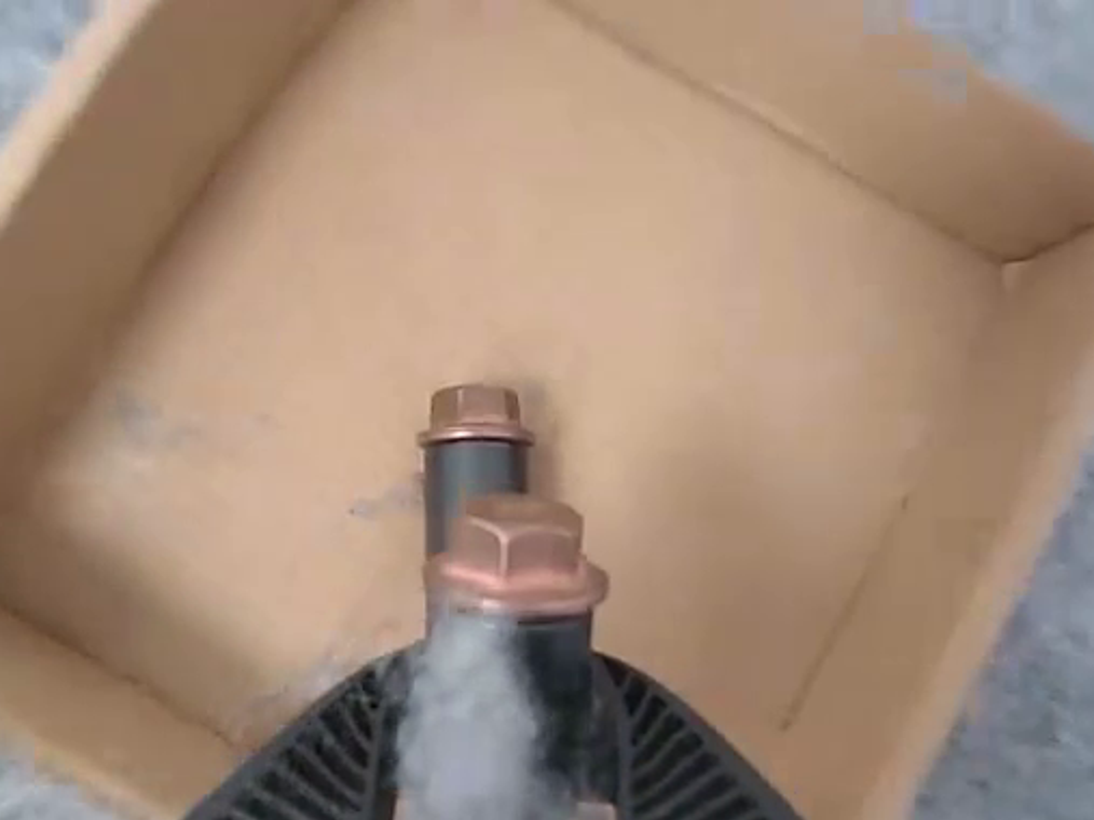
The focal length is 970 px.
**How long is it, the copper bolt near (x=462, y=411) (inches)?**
0.7 in

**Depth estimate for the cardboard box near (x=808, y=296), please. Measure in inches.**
8.2 in

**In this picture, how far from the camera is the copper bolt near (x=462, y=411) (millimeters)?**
181 mm

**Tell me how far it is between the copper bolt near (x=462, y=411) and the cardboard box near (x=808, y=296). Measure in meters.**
0.080 m

